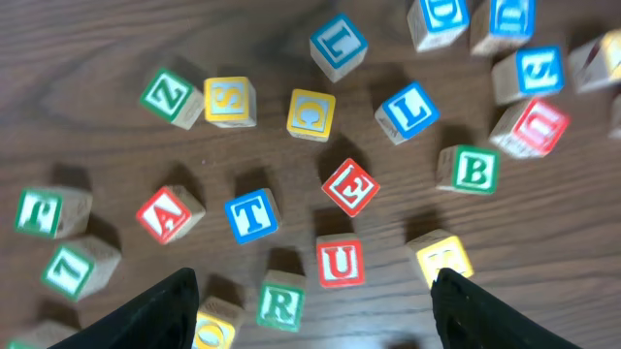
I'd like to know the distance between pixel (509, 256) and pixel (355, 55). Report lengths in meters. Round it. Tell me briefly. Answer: Between pixel (509, 256) and pixel (355, 55), the distance is 0.19 meters.
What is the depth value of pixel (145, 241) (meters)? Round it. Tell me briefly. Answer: The range from the camera to pixel (145, 241) is 0.25 meters.
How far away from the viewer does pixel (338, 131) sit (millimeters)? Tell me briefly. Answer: The depth of pixel (338, 131) is 246 millimeters.
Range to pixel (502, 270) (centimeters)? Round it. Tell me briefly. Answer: Measured from the camera, pixel (502, 270) is 24 centimeters away.
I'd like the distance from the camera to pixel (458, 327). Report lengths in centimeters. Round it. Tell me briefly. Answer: Pixel (458, 327) lies at roughly 8 centimeters from the camera.
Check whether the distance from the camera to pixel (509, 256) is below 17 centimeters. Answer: no
